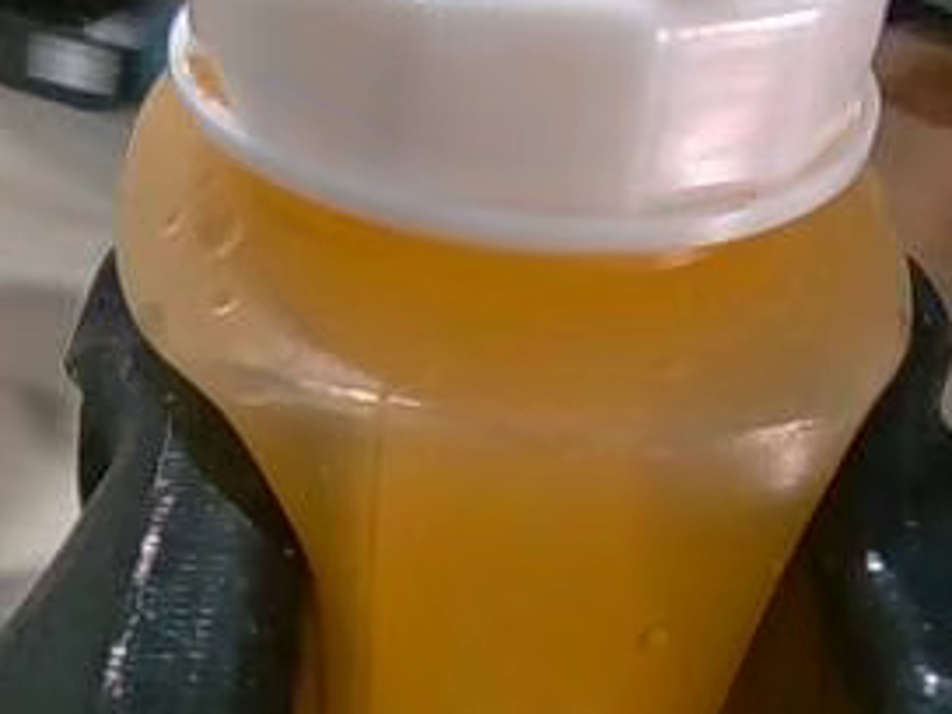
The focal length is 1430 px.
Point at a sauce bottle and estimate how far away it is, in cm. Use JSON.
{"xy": [505, 225], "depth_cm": 6.0}
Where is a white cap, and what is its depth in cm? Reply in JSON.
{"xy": [537, 8], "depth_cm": 5.6}
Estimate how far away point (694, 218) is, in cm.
6.1
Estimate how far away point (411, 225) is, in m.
0.061
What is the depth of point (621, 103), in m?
0.057
